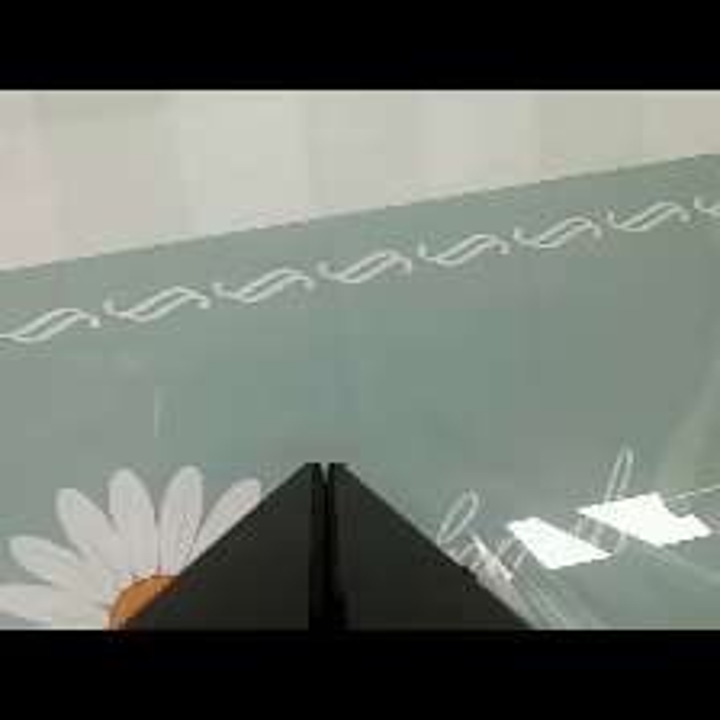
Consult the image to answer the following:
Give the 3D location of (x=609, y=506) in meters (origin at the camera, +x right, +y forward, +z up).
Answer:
(0.109, 0.308, -0.053)

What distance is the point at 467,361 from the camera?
10.97 inches

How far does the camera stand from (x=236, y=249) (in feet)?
0.82

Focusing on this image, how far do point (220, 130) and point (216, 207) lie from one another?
24 mm

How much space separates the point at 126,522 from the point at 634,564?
204 mm

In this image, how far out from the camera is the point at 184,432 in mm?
261

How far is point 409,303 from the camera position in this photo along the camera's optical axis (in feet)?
0.88

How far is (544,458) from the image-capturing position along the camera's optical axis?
29.6cm

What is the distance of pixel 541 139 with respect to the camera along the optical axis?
0.865ft

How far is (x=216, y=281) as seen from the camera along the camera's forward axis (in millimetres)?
252

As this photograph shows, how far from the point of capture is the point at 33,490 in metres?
0.26

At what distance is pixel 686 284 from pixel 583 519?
9.9 cm

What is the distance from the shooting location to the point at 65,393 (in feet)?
0.82

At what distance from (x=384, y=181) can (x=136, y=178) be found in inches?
3.12

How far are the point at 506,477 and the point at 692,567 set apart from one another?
0.10 metres

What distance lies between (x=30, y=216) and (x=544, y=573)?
0.23m

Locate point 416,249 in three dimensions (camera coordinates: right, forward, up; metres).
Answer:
(0.027, 0.264, 0.042)

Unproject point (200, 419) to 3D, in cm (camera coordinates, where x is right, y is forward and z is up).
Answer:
(-4.6, 26.2, -1.6)
